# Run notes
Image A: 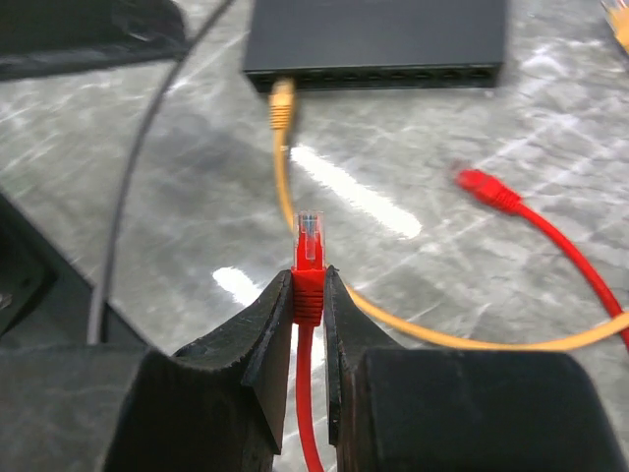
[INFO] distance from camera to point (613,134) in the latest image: 8.4in
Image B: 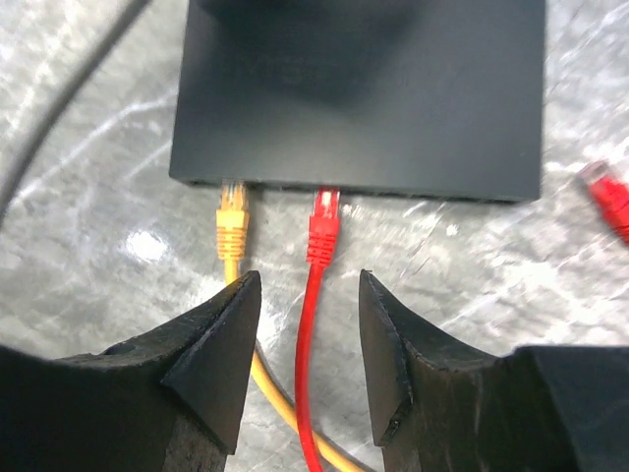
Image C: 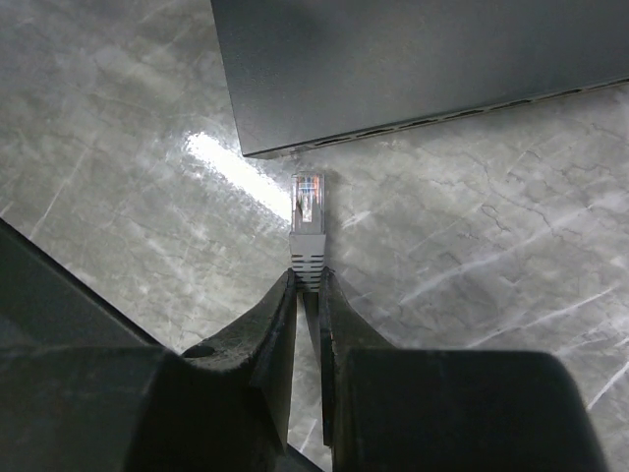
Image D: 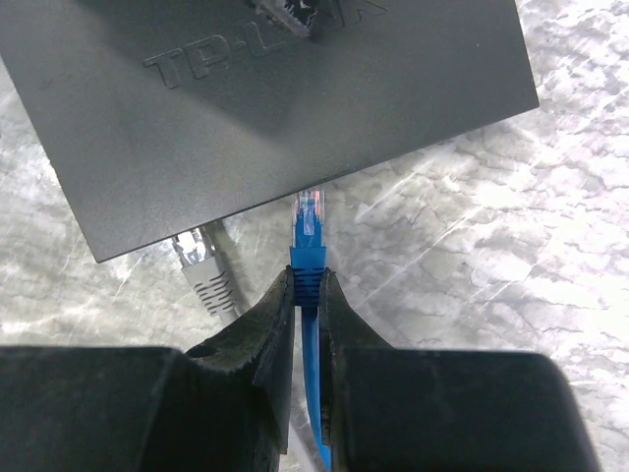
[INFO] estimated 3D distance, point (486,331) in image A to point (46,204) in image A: 12.7in
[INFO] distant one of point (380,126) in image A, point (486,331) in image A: point (380,126) in image A
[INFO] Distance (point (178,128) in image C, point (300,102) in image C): 2.4in
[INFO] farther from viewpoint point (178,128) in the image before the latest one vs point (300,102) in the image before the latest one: point (178,128) in the image before the latest one
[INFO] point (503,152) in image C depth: 5.3in
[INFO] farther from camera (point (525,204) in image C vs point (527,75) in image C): point (525,204) in image C
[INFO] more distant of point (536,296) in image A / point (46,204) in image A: point (46,204) in image A
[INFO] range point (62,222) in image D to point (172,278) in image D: 1.9in
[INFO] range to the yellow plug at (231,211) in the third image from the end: 6.9in
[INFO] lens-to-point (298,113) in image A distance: 10.3in
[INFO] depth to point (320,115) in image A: 10.1in
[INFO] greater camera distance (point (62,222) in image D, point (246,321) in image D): point (62,222) in image D
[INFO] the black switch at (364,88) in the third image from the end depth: 6.5in
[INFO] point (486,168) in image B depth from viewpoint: 6.3in
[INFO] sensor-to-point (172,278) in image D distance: 6.2in
